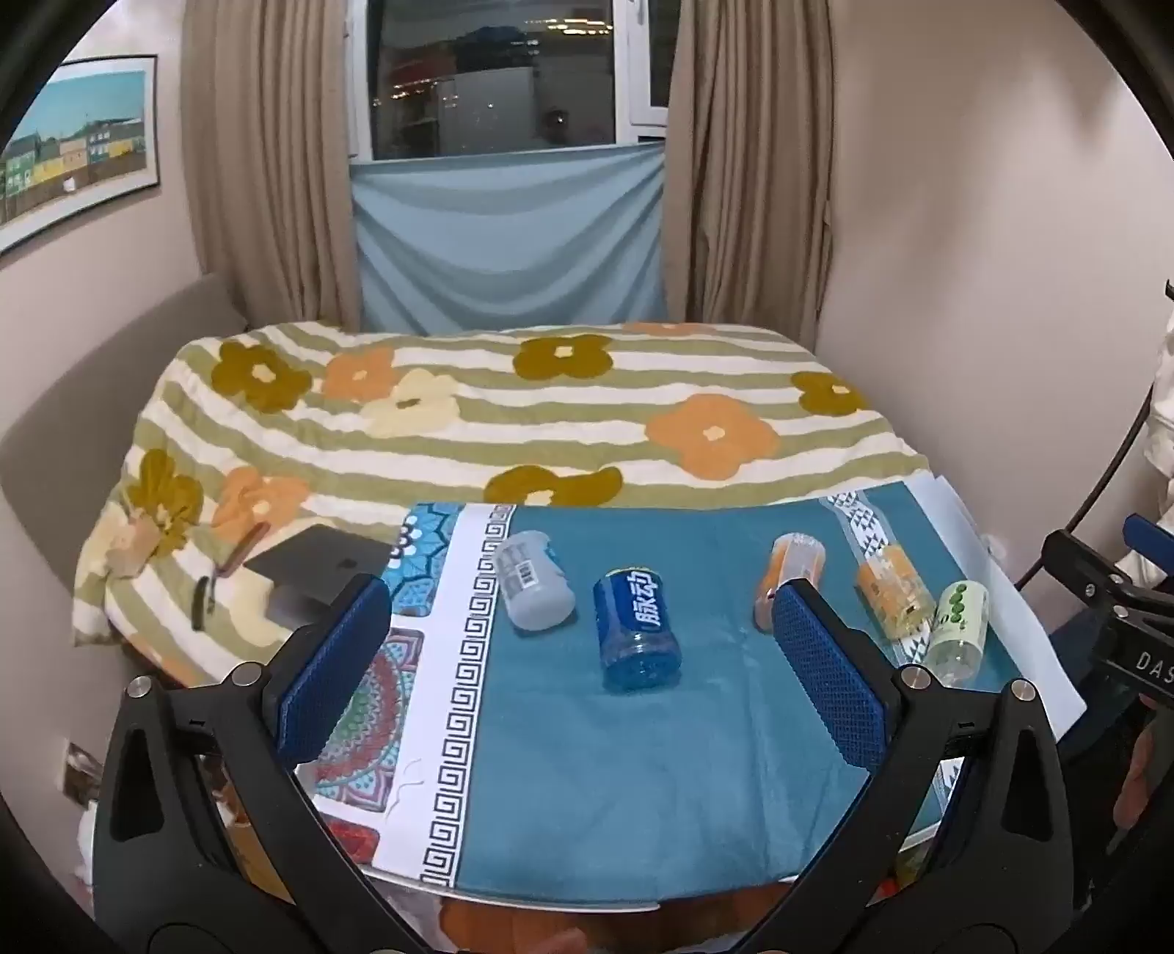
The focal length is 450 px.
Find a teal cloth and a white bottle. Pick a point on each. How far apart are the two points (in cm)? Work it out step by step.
Teal cloth: pixel (711, 783), depth ≈ 26.7 cm
White bottle: pixel (536, 591), depth ≈ 36.1 cm
Offset in the image plane ≈ 19.4 cm
Depth offset = 36.1 - 26.7 = 9.4 cm
Distance = sqrt(offset in the image plane^2 + depth offset^2) = sqrt(19.4^2 + 9.4^2) = 21.6 cm
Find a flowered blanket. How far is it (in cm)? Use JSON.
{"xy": [295, 428], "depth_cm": 94.9}
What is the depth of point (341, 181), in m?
1.13
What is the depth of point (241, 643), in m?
0.53
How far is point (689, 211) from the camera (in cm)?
129.7
